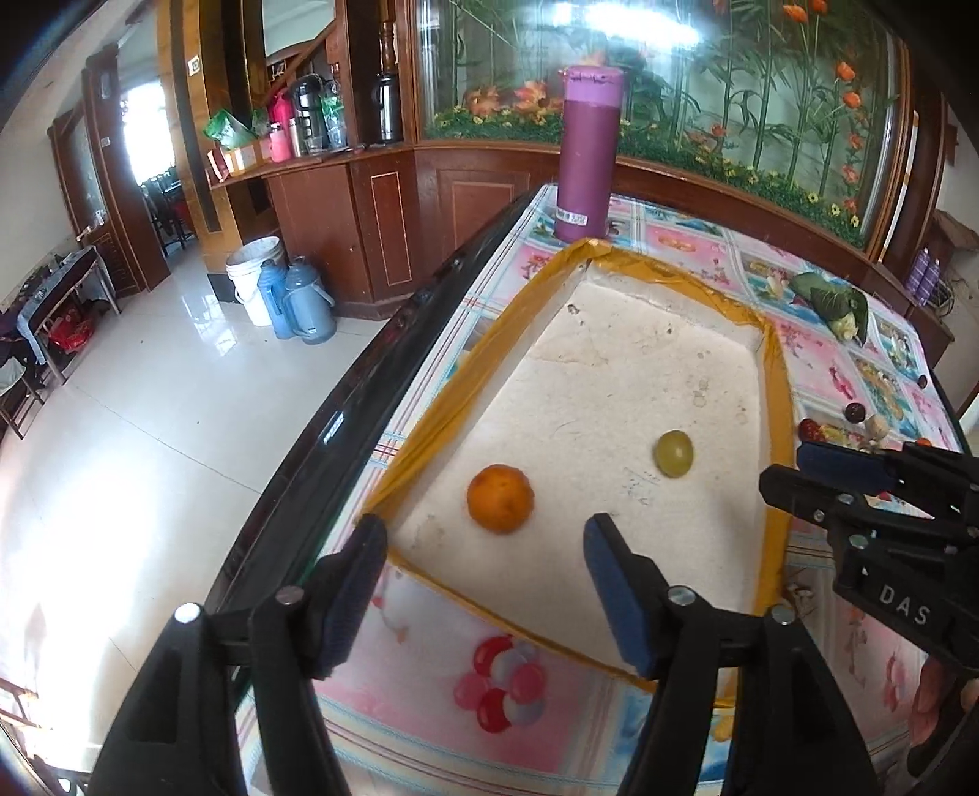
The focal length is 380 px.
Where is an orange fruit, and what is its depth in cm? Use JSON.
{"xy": [497, 496], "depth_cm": 16.5}
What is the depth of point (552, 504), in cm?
19.0
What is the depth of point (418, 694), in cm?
12.9
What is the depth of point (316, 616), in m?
0.067
